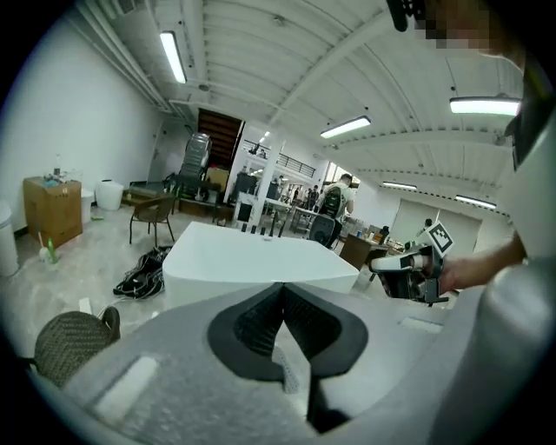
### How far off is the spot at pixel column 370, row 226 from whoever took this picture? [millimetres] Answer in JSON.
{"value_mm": 5260}

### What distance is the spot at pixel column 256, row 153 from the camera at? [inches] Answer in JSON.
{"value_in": 150.0}

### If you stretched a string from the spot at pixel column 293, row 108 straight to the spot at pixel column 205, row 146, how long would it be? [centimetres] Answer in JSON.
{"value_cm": 226.9}

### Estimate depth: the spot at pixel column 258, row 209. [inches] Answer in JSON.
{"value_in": 134.8}

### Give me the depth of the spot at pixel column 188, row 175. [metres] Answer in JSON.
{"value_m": 2.816}

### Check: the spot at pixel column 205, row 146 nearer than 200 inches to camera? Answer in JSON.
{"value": true}

